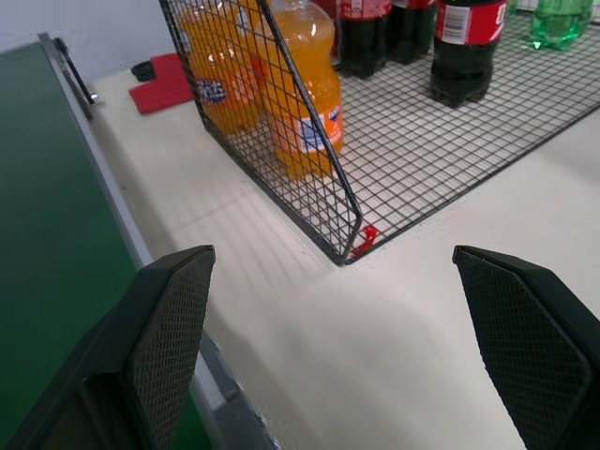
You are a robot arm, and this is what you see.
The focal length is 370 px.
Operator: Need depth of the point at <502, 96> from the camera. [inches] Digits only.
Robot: 15
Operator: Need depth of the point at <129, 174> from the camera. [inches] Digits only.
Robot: 15
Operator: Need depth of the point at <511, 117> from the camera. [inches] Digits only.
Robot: 14
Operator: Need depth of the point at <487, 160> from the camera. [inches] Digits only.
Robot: 13
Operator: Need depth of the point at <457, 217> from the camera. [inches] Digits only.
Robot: 11
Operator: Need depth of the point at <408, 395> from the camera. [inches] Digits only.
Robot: 8
